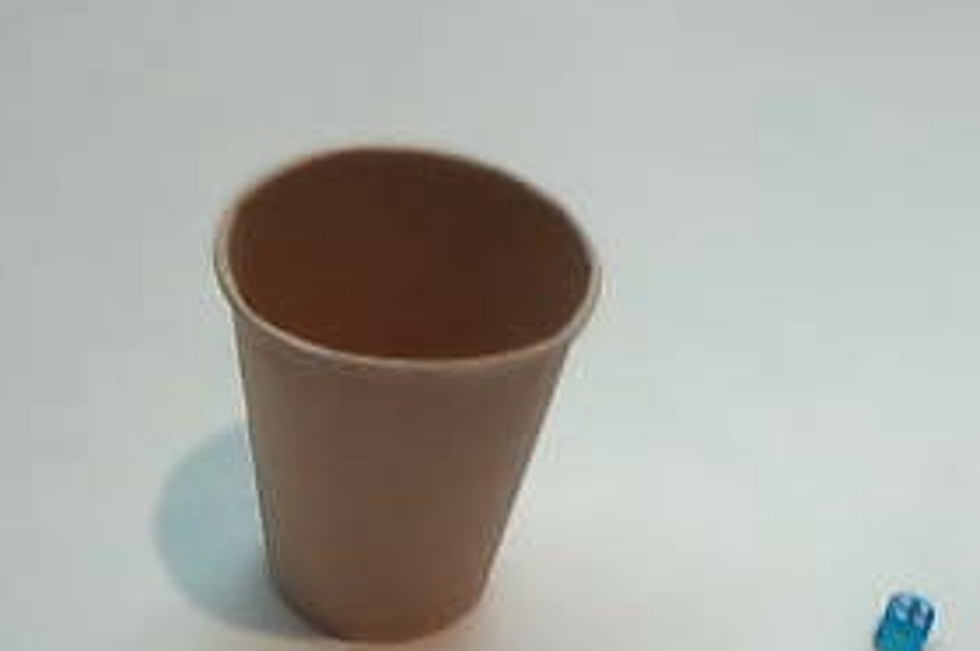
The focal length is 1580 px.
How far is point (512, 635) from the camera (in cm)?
37.2
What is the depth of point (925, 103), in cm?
58.0
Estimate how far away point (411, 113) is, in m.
0.515
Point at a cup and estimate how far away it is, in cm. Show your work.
Location: (407, 288)
Edge pixels: (280, 590), (449, 156)
Span in pixels = sqrt((449 - 280)**2 + (590 - 156)**2) = 466 px
True span ~ 10.3 cm
Distance from the camera = focal length * true span / span in pixels = 1580 * 10.3 / 466 = 34.9 cm
